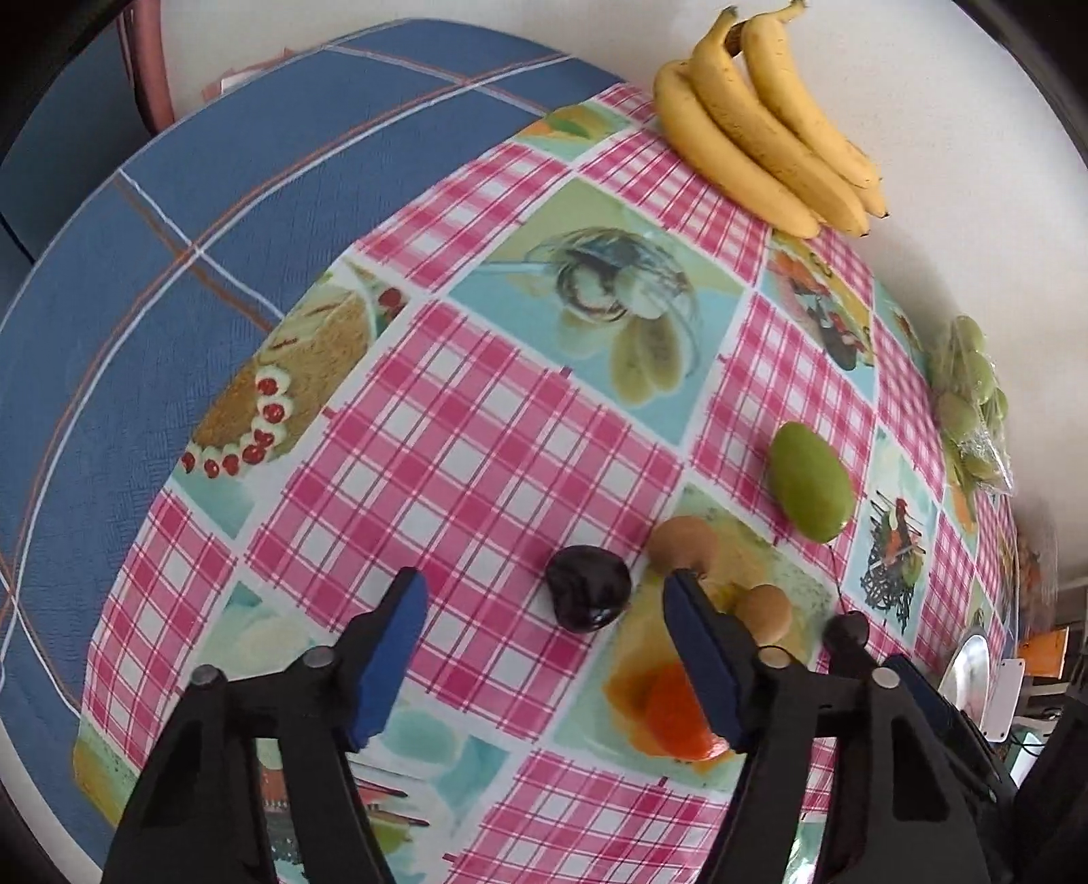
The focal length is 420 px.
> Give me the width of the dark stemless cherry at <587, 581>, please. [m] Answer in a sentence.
A gripper closing on the dark stemless cherry at <587, 581> needs an opening of about 0.027 meters.
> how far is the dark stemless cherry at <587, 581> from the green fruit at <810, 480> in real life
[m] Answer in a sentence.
The distance of the green fruit at <810, 480> from the dark stemless cherry at <587, 581> is about 0.107 meters.
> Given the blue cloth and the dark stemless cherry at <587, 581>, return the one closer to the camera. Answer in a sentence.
Between the blue cloth and the dark stemless cherry at <587, 581>, the one closer to the camera is the dark stemless cherry.
